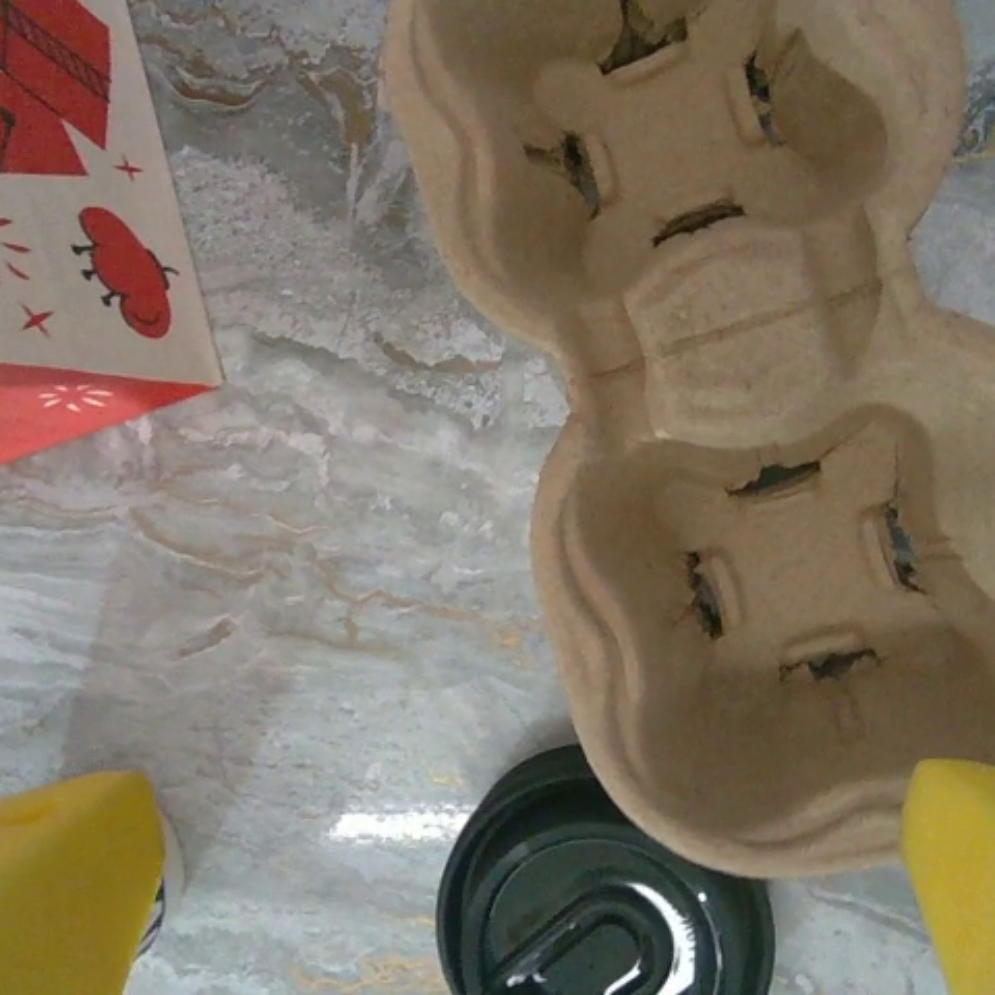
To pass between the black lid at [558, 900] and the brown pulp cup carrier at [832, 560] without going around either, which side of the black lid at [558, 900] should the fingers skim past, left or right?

Right

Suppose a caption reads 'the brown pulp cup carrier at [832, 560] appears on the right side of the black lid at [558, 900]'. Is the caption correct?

Yes

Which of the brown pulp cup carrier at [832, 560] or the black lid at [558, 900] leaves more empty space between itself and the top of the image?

The black lid

